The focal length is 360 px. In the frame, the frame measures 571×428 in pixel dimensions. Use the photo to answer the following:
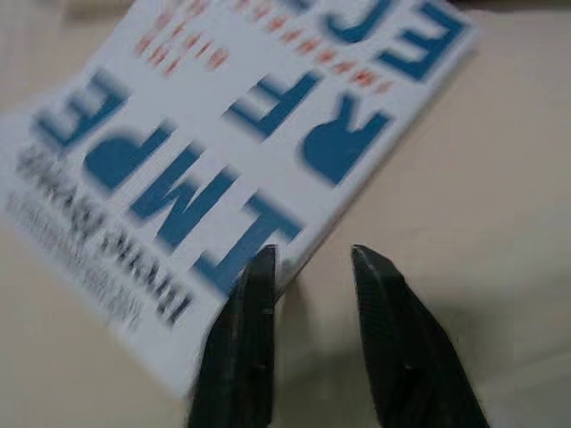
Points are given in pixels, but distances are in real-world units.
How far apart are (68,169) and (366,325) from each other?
0.403 feet

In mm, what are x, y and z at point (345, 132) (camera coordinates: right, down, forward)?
(22, -29, 134)

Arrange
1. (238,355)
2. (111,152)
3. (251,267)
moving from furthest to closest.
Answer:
(111,152) → (251,267) → (238,355)

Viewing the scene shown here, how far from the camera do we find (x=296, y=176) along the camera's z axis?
5.10 inches

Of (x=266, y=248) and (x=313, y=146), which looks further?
(x=313, y=146)

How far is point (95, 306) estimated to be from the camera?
0.121 meters

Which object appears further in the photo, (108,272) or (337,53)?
(337,53)

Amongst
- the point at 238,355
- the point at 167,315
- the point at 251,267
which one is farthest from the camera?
the point at 167,315

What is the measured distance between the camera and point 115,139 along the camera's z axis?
0.140 metres

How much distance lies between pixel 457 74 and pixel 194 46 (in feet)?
0.359

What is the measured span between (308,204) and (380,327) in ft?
0.180

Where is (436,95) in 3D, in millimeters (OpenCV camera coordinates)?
(60, -46, 143)

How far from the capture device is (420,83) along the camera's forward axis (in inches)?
5.50

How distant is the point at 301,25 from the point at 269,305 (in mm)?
120

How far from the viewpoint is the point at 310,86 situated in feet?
0.462

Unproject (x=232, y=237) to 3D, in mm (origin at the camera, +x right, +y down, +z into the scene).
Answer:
(-19, 9, 122)

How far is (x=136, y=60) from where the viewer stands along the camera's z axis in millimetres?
152

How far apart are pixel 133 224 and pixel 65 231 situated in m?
0.027

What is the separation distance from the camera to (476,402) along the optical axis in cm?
6.0

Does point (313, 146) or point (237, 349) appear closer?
point (237, 349)

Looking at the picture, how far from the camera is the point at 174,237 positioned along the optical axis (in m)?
0.124

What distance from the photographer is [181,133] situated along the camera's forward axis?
139 millimetres
